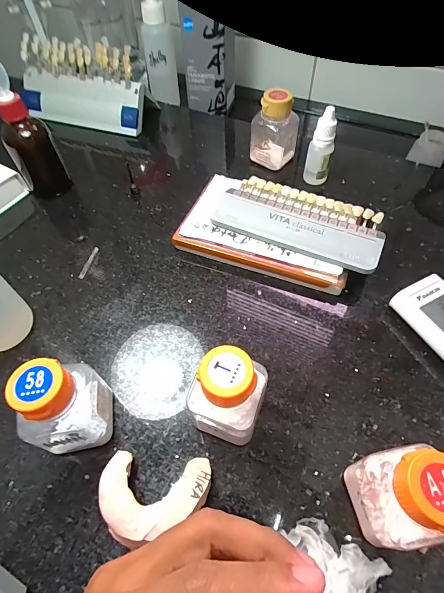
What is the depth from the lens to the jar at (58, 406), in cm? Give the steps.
Opposite edges: (5, 402), (113, 402)
True size across the line of sight ≈ 6.5 cm
Size in the image = 113 − 5 = 108 px
Focal length ≈ 340 px
Distance = focal length × true size ÷ size in the image = 340 × 6.5 ÷ 108 = 20.5 cm
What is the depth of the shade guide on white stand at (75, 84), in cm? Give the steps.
Opposite edges: (22, 84), (145, 84)
True size across the line of sight ≈ 15.4 cm
Size in the image = 145 − 22 = 123 px
Distance = focal length × true size ÷ size in the image = 340 × 15.4 ÷ 123 = 42.6 cm
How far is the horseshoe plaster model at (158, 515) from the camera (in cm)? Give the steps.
Opposite edges: (98, 487), (210, 487)
True size across the line of sight ≈ 6.6 cm
Size in the image = 210 − 98 = 112 px
Distance = focal length × true size ÷ size in the image = 340 × 6.6 ÷ 112 = 20.0 cm
